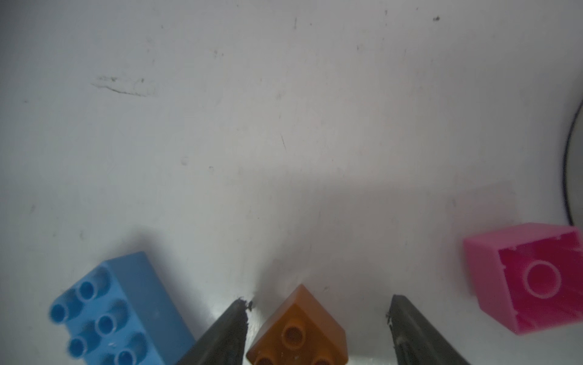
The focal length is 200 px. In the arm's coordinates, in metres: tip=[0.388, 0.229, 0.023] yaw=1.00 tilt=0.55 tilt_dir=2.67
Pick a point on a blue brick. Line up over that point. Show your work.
Blue brick: at (116, 311)
Spot straight below the gripper: (315, 308)
Offset right in the picture: about -0.092 m
Offset up in the picture: about -0.002 m
Picture right, in the arm's axes = (cos(yaw), sin(yaw)) = (cos(1.00), sin(1.00)) = (0.540, 0.841)
Picture up, in the arm's axes = (-sin(yaw), cos(yaw)) = (-0.841, 0.540)
Move = offset right * picture right + offset up * picture up = -0.092 * (0.540, 0.841) + (-0.002) * (-0.841, 0.540) = (-0.048, -0.078) m
New position = tip + move = (0.388, 0.229) + (-0.048, -0.078) = (0.340, 0.151) m
Length of the move = sqrt((-0.048)^2 + (-0.078)^2) = 0.092 m
Already lined up (within 0.02 m)? 0.092 >= 0.02, so no
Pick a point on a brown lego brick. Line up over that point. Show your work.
Brown lego brick: at (300, 336)
Spot straight below the gripper: (315, 308)
Offset right in the picture: about -0.006 m
Offset up in the picture: about -0.006 m
Picture right, in the arm's axes = (cos(yaw), sin(yaw)) = (cos(1.00), sin(1.00)) = (0.540, 0.841)
Picture up, in the arm's axes = (-sin(yaw), cos(yaw)) = (-0.841, 0.540)
Move = offset right * picture right + offset up * picture up = -0.006 * (0.540, 0.841) + (-0.006) * (-0.841, 0.540) = (0.002, -0.008) m
New position = tip + move = (0.388, 0.229) + (0.002, -0.008) = (0.390, 0.221) m
Length of the move = sqrt(0.002^2 + (-0.008)^2) = 0.008 m
Already lined up (within 0.02 m)? 0.008 < 0.02, so yes
